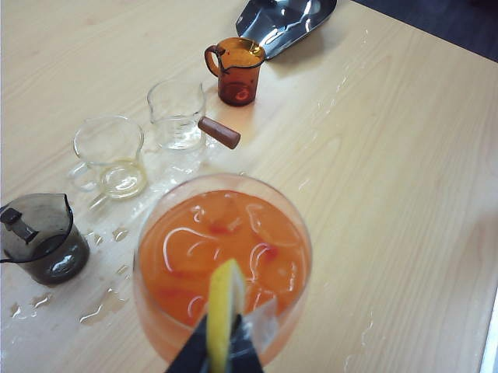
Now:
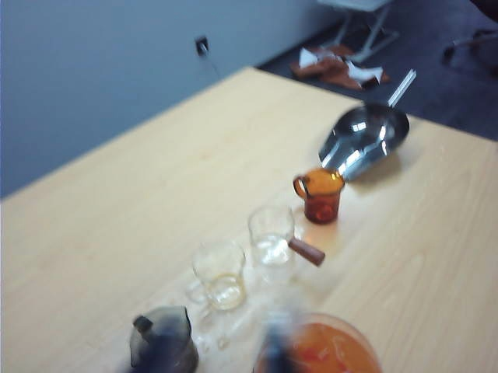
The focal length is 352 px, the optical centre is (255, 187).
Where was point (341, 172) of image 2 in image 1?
[260, 46]
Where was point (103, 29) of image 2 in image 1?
out of view
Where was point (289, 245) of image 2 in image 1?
[199, 125]
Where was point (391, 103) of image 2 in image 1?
out of view
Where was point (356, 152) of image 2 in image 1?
[278, 26]
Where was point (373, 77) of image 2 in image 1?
out of view
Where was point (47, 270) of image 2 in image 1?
out of view
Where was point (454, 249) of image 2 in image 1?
[369, 133]
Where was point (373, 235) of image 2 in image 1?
[291, 118]
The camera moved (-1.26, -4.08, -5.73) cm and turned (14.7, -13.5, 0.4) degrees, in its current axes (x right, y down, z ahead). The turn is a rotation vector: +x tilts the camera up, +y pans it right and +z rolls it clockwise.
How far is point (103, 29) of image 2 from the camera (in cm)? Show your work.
Match in image 1: out of view, so can't triangulate
Estimated depth ≈ 169.4 cm
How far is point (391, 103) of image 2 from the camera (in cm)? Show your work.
Match in image 1: out of view, so can't triangulate
Estimated depth ≈ 64.9 cm
